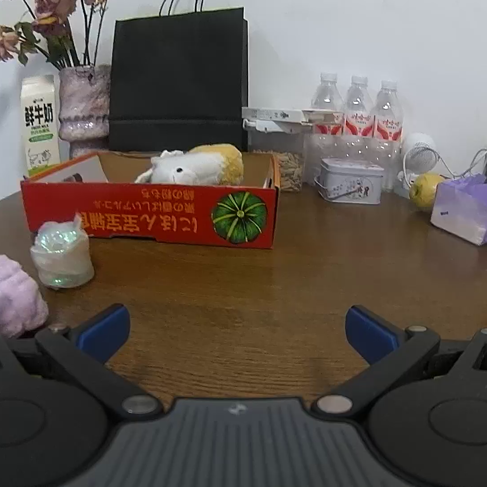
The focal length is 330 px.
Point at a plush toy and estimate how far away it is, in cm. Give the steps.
Location: (209, 163)
Endpoints: (151, 164), (243, 164)
Apparent span = 243 - 151 = 92 px
Real span ≈ 11.1 cm
Depth = focal length * real span / apparent span = 330 * 11.1 / 92 = 39.8 cm
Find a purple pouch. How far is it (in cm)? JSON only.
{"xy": [469, 207], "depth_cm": 39.3}
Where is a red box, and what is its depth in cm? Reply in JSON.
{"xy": [95, 185], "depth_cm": 35.3}
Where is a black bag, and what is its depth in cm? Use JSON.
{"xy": [179, 70], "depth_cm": 52.7}
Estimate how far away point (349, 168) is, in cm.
52.8
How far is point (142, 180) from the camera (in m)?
0.380
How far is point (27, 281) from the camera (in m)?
0.205
